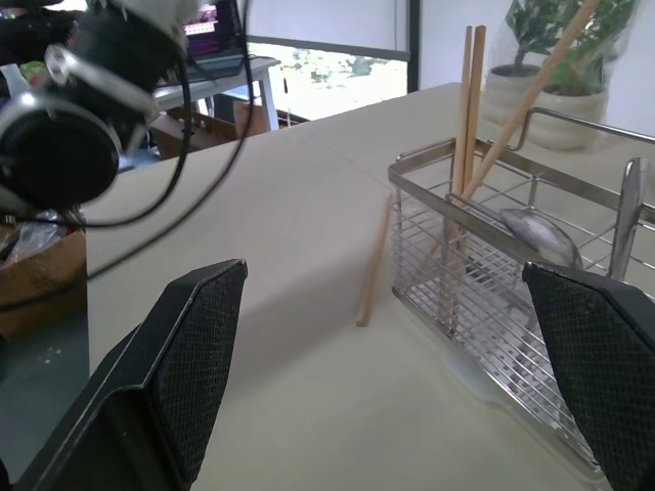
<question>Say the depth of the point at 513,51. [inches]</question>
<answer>26.6</answer>
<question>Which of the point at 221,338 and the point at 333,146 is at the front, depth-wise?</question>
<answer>point at 221,338</answer>
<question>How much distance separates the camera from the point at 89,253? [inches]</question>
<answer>18.4</answer>
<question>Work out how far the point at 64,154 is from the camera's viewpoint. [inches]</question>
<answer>8.9</answer>
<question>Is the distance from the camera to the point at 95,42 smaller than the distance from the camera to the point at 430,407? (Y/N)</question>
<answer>Y</answer>
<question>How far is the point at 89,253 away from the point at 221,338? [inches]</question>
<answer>18.1</answer>
